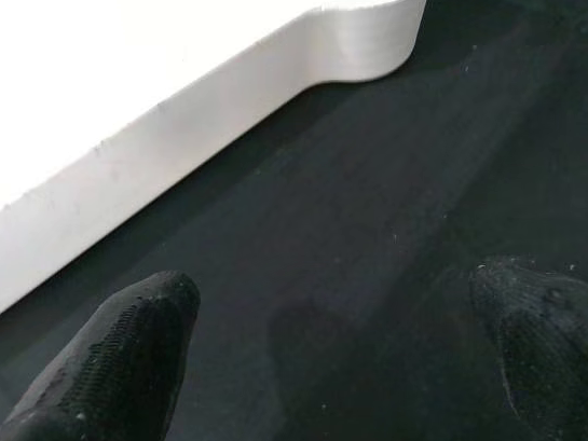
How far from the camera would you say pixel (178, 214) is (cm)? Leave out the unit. 17.2
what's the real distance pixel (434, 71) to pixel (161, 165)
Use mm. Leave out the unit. 130
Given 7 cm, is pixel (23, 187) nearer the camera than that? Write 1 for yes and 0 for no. 0
